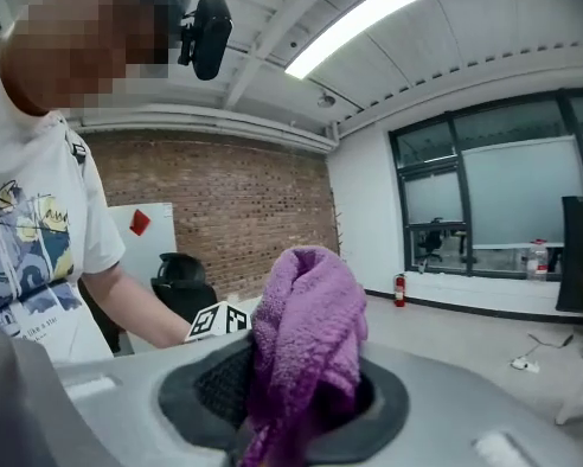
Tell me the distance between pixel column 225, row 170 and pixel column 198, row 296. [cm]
161.9 centimeters
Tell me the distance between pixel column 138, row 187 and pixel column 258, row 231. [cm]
137.5 centimeters
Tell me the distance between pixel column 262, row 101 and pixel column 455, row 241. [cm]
286.2 centimeters
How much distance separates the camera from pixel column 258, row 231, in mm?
2139 millimeters
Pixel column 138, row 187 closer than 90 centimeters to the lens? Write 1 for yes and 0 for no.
0
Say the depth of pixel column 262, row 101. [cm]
189.0 centimeters
